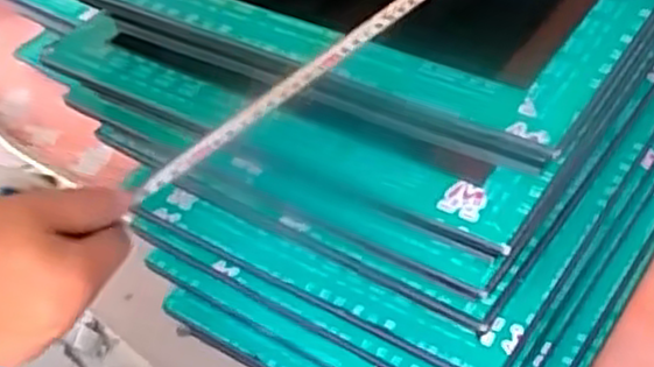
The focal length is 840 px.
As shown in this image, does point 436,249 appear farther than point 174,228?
No

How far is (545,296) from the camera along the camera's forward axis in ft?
2.488

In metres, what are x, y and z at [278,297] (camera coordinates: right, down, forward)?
(-0.050, 0.120, 0.886)

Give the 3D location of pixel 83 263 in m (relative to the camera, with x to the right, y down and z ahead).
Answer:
(-0.119, 0.040, 0.432)

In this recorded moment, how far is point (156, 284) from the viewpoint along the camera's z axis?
129.2cm

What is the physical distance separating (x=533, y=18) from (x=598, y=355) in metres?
0.573

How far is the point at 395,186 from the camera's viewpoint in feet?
2.038

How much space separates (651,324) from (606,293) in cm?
14.5

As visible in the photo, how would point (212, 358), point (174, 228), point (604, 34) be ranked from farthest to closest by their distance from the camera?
point (212, 358) → point (174, 228) → point (604, 34)

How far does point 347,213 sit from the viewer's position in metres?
0.687

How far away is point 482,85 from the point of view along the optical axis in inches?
22.82

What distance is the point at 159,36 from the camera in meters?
0.781

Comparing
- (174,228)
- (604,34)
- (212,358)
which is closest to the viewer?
(604,34)

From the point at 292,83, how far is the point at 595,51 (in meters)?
0.226

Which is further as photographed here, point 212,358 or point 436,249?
point 212,358

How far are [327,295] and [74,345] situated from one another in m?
0.584

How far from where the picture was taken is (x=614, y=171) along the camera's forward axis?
83.4 centimetres

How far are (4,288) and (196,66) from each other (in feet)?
1.259

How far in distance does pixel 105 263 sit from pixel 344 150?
0.241 metres

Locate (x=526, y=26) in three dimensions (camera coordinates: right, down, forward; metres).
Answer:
(0.323, -0.255, 1.337)

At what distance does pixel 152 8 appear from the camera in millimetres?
721

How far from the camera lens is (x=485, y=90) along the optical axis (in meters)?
0.577
